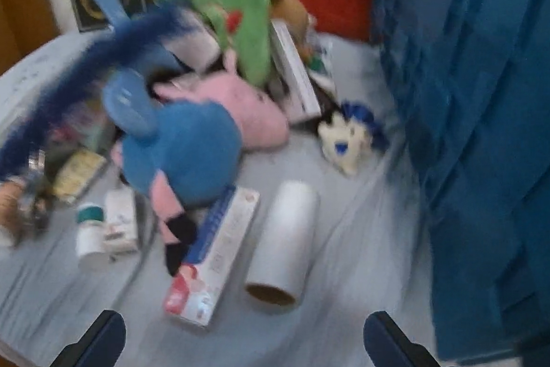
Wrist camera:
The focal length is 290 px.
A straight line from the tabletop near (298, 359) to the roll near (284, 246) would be 8.8 centimeters long.
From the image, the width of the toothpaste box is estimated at 3.7 centimeters.
